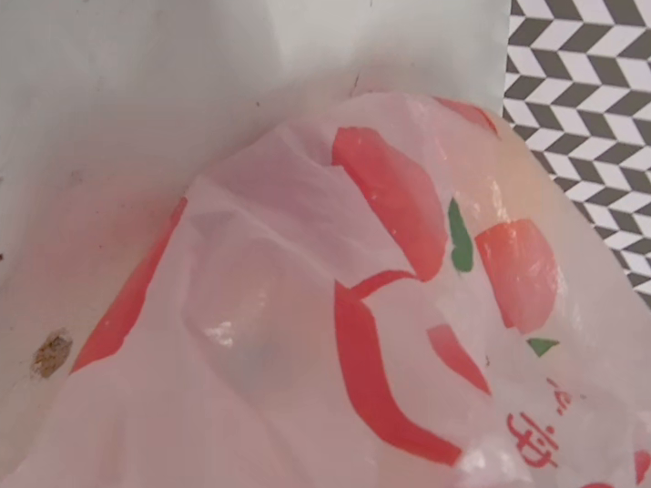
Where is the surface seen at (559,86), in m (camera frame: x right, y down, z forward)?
(0.166, -0.110, 0.494)

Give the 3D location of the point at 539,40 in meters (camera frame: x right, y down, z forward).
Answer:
(0.146, -0.136, 0.470)

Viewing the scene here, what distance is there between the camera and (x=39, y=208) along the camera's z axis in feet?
0.437

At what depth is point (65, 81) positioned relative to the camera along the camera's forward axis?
0.427 ft

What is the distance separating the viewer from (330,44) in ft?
0.798

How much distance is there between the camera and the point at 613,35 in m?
0.453

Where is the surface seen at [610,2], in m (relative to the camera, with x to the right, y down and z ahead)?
(0.178, -0.148, 0.438)

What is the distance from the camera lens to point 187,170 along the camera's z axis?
0.185m

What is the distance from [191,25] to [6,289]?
8.4cm

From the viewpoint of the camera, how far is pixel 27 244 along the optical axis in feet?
0.434

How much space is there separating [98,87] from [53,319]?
5.6cm

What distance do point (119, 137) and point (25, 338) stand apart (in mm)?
53

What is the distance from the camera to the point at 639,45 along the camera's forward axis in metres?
0.453

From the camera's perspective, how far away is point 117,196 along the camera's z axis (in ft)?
0.517

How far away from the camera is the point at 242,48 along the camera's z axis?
192 millimetres
